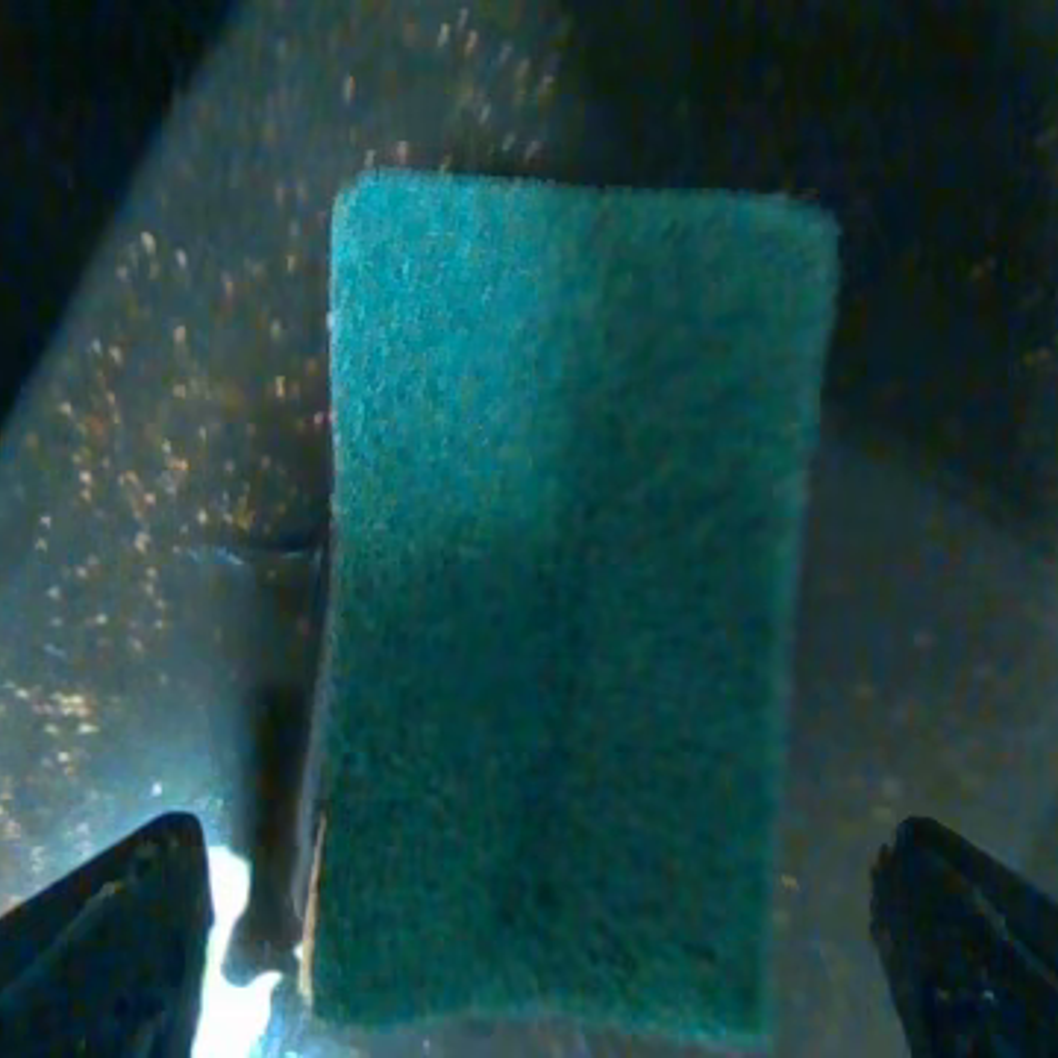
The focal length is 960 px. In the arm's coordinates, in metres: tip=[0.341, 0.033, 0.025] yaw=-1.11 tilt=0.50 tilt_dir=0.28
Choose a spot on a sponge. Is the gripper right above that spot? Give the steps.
Sponge: pixel (568, 589)
Spot straight below the gripper: (531, 858)
Error right in the image ~ 0.004 m
Error up in the image ~ 0.028 m
Image right, in the arm's axes = (cos(yaw), sin(yaw)) = (cos(-1.11), sin(-1.11)) = (0.445, -0.896)
Image up, in the arm's axes = (-sin(yaw), cos(yaw)) = (0.896, 0.445)
Move = error right * image right + error up * image up = 0.004 * (0.445, -0.896) + 0.028 * (0.896, 0.445) = (0.027, 0.009) m
New position = tip + move = (0.341, 0.033) + (0.027, 0.009) = (0.368, 0.042) m
Distance to move = sqrt(0.027**2 + 0.009**2) = 0.028 m
Lined up (within 0.02 m)? 0.028 >= 0.02, so no
